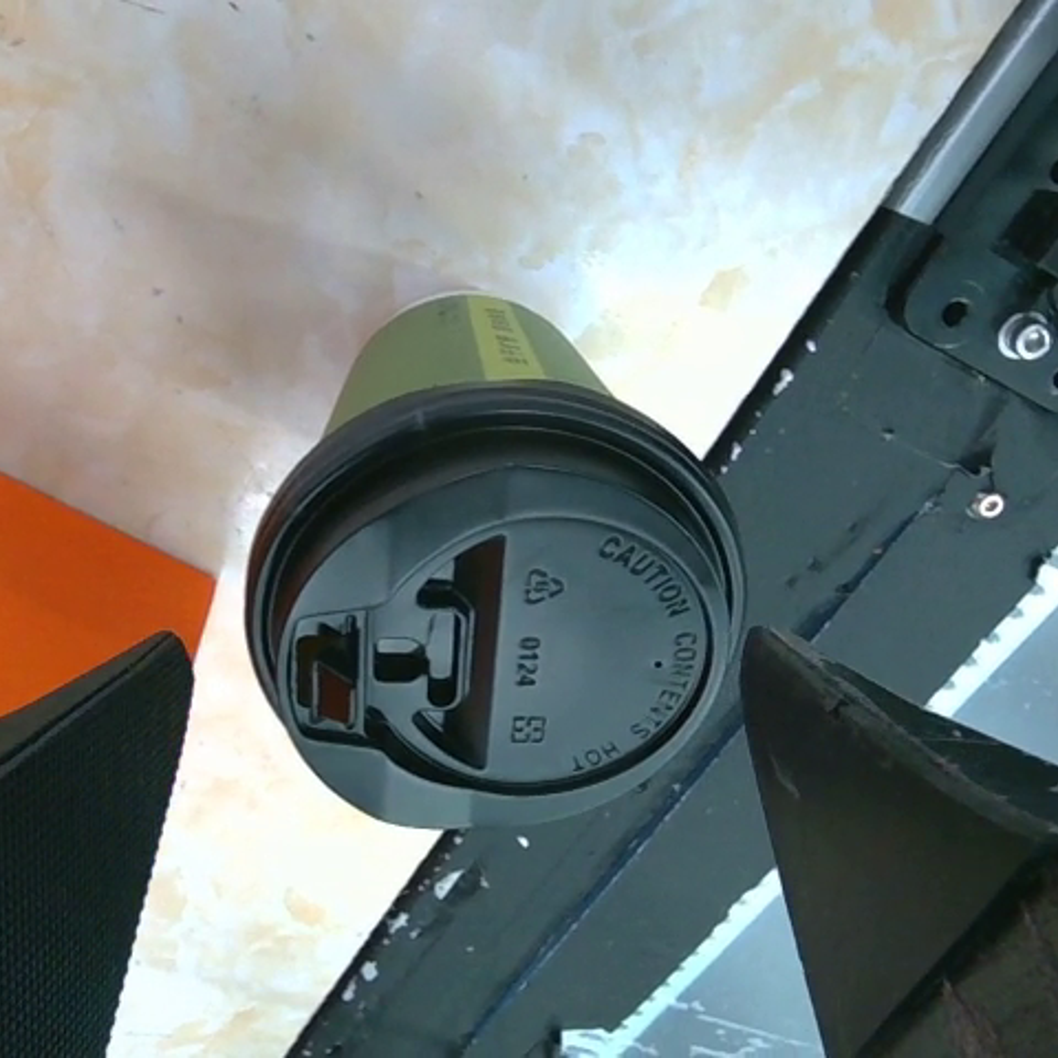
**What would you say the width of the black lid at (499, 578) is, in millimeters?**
Looks like 78mm.

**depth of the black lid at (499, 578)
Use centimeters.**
Depth: 14.3cm.

